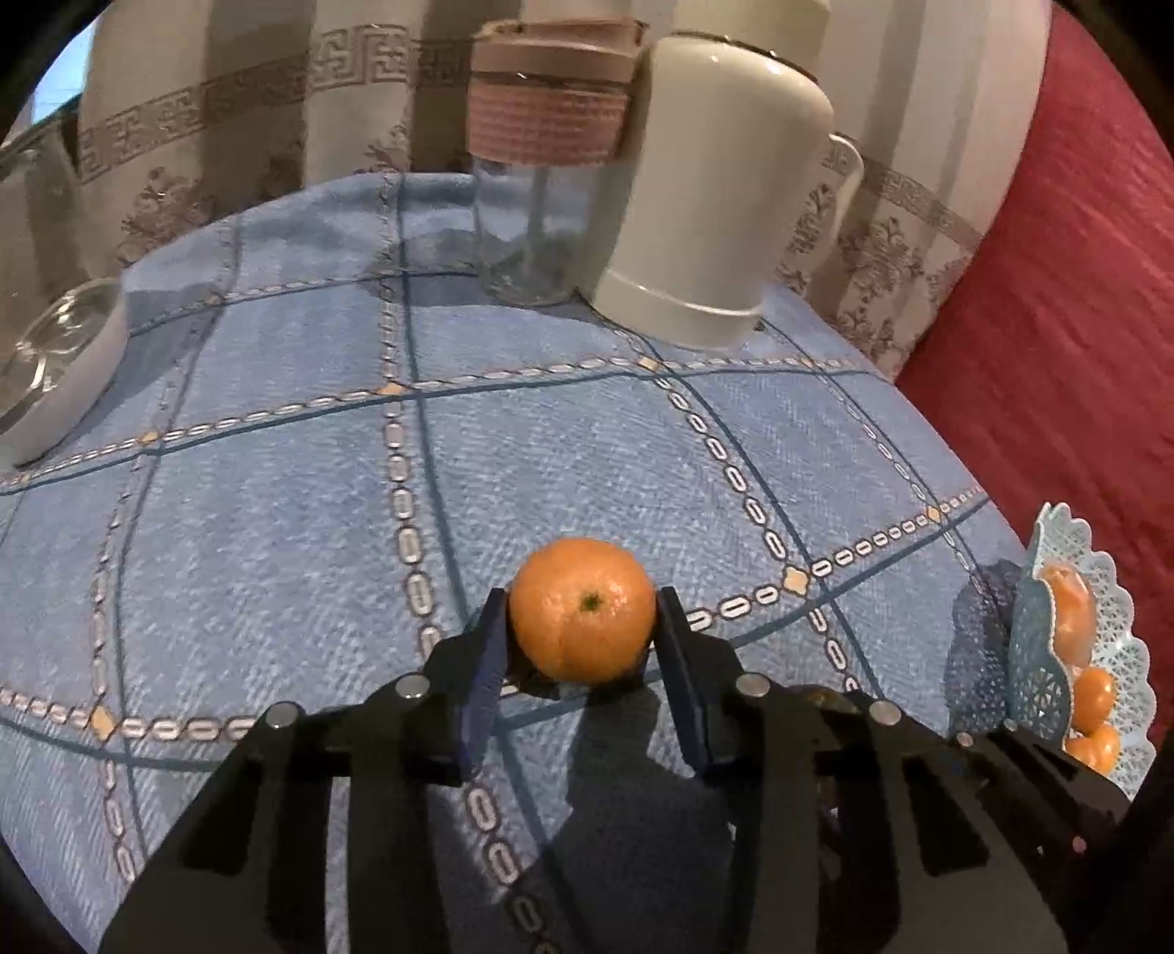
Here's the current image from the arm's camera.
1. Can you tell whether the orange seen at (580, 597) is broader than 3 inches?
no
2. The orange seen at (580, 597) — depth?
4.1 inches
